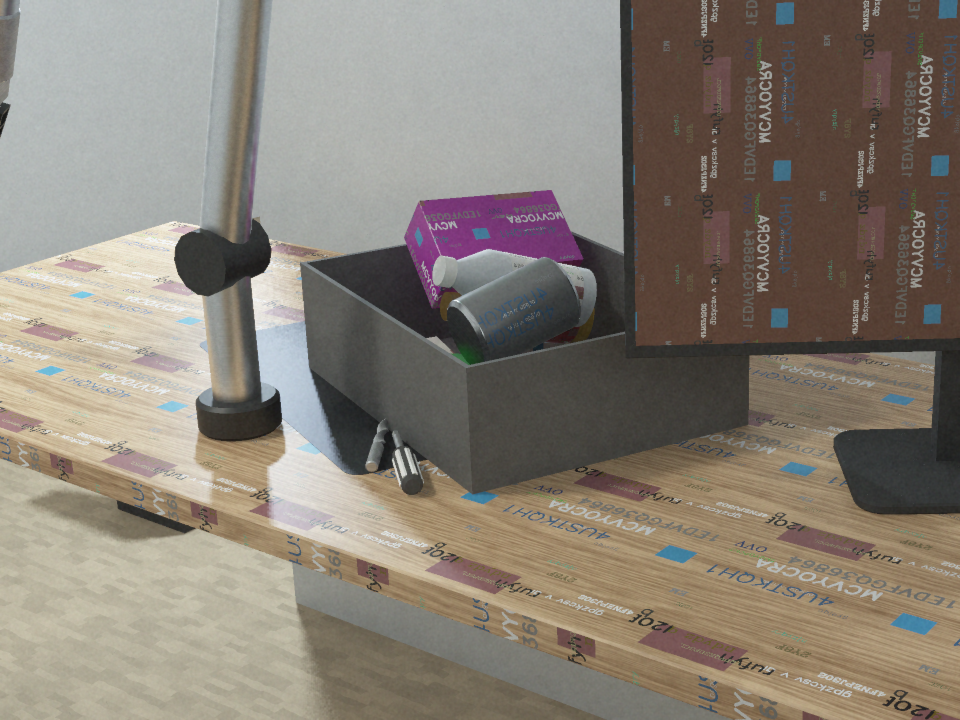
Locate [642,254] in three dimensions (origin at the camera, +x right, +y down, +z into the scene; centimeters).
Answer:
(13.9, -9.0, 138.4)

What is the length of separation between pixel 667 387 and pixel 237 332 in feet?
1.369

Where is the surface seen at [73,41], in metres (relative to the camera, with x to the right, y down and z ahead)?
(-1.216, -0.953, 4.842)

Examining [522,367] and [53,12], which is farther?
[53,12]

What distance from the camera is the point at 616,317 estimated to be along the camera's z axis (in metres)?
1.748

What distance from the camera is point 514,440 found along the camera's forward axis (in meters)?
1.448

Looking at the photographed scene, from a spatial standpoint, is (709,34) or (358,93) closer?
(709,34)

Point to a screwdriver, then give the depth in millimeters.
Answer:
(406, 467), 1457 millimeters

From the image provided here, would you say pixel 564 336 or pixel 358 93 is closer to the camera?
pixel 564 336

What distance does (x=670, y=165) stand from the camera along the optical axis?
53.43 inches

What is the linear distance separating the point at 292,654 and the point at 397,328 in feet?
4.087

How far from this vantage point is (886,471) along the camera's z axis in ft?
4.683

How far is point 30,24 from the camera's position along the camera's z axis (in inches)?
186.97

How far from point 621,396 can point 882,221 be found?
28.6 centimetres

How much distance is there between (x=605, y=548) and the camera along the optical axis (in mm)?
1332

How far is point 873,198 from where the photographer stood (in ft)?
4.451

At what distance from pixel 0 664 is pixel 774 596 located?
5.793 feet

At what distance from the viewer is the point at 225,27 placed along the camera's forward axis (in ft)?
4.740
